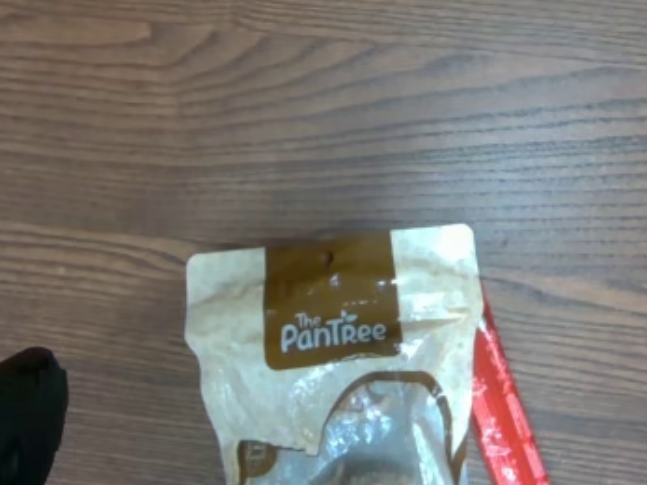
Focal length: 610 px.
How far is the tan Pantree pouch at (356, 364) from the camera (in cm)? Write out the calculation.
Physical size ≈ 14.3 cm
Edge pixels: (200, 364), (472, 364)
Size in the image = 472 - 200 = 272 px
Depth = focal length * physical size / size in the image = 610 * 14.3 / 272 = 32.1 cm
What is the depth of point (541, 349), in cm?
32.8
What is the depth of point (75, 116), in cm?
34.8
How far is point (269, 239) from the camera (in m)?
0.337
